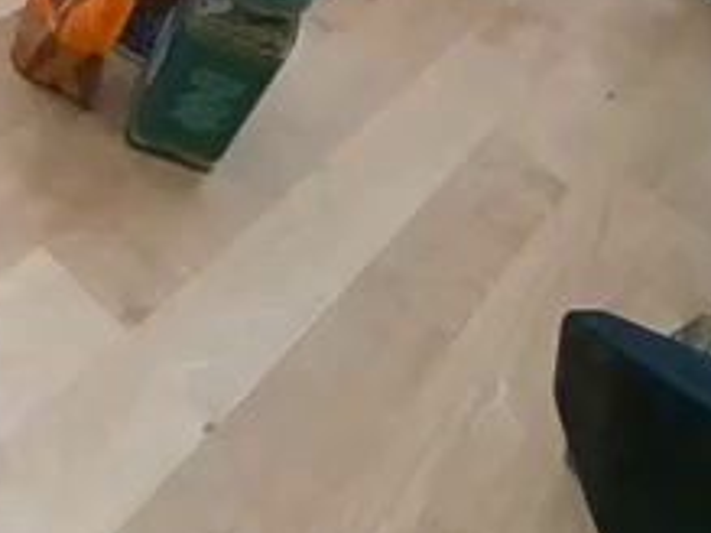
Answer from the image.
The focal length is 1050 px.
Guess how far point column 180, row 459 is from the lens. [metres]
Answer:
From where the picture was taken, point column 180, row 459 is about 0.366 m away.
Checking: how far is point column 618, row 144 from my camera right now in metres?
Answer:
Point column 618, row 144 lies at roughly 0.604 m from the camera.
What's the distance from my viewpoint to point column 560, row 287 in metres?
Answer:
The distance between the lens and point column 560, row 287 is 0.515 m.
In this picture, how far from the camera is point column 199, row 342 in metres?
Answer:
The picture puts point column 199, row 342 at a depth of 0.396 m.
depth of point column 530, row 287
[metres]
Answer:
Along the camera's viewing axis, point column 530, row 287 is 0.506 m out.
